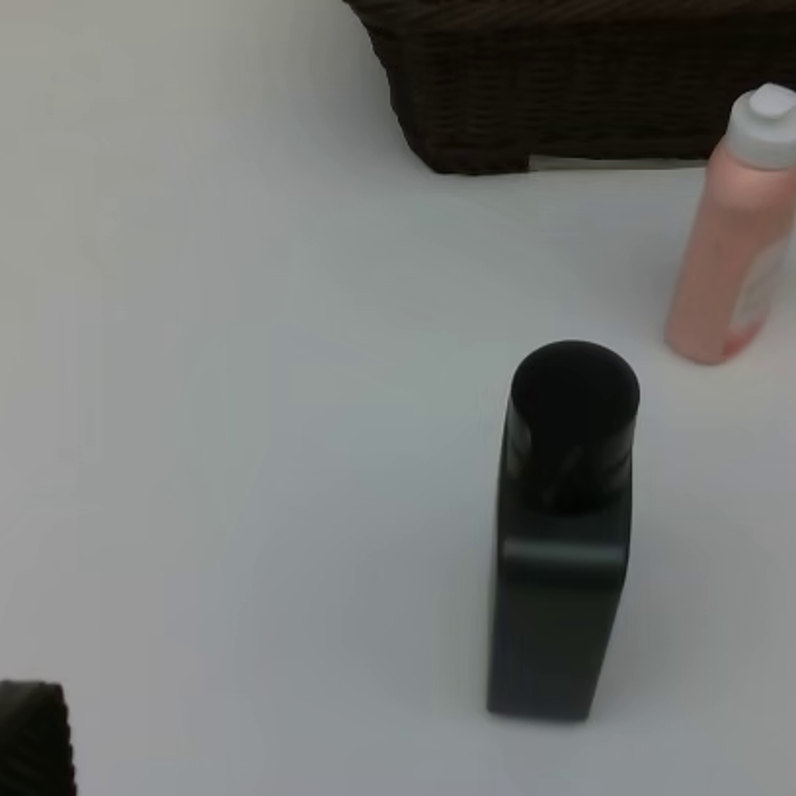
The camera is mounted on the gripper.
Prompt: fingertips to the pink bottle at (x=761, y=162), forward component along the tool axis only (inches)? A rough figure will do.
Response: around 11 in

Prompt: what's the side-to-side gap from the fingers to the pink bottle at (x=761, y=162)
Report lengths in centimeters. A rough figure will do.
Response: 11 cm right

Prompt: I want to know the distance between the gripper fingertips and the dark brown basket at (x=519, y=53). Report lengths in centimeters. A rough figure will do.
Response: around 39 cm

